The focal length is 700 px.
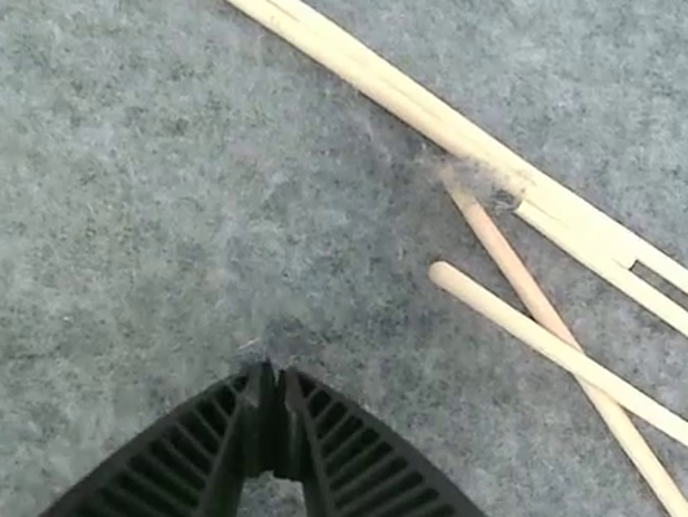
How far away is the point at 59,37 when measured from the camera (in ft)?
0.55

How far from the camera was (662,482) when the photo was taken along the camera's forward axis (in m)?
0.19

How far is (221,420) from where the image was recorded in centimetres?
11.8

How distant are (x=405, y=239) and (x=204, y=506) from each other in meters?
0.10

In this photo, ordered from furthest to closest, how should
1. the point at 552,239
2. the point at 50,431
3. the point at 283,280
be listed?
the point at 552,239 > the point at 283,280 > the point at 50,431

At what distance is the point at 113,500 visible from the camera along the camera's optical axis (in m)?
0.09

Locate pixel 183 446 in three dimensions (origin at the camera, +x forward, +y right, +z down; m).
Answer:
(0.108, -0.025, 0.029)

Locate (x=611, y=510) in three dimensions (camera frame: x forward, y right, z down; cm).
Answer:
(18.4, 7.0, 6.6)

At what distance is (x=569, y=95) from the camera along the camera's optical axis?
0.709ft

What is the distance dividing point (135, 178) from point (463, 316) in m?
0.09

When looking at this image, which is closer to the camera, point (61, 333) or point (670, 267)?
point (61, 333)

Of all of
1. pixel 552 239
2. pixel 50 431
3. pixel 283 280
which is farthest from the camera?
pixel 552 239

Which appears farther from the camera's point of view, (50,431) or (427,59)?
(427,59)

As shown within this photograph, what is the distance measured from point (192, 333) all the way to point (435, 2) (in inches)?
4.81

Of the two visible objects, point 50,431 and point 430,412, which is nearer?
point 50,431

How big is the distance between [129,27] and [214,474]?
0.398 ft

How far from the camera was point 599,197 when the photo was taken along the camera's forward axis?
21.0 cm

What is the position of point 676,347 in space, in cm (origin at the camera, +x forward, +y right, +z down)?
(20.5, 9.6, 2.6)

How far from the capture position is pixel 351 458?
0.11 meters

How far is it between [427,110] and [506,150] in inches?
1.01

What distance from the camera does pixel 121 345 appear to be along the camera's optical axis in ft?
0.50

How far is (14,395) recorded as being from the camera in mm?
143

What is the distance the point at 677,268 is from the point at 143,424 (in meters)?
0.16
